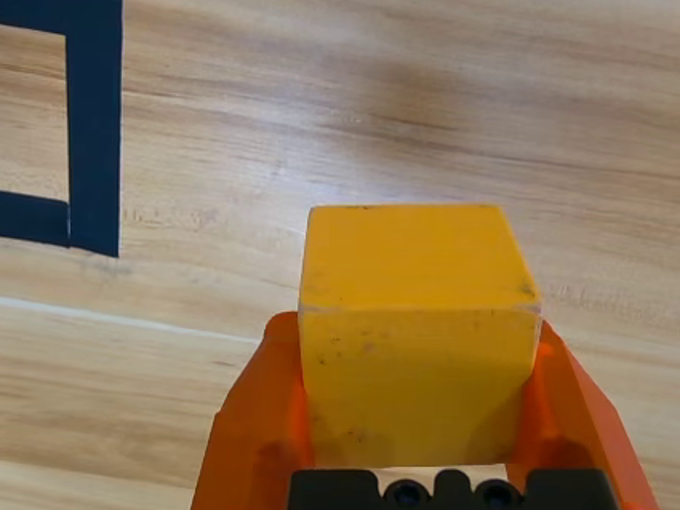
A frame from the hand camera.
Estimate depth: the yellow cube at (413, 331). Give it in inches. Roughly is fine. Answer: The depth is 4 in.
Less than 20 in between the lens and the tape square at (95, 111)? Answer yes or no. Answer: yes
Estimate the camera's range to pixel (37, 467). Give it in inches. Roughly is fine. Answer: Estimated at 12 in.
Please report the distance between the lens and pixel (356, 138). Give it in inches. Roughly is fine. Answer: I'd estimate 9 in.
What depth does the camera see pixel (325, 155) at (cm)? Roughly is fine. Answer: About 24 cm from the camera.
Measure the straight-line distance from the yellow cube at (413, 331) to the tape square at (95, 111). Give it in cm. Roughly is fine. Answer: It's about 18 cm.
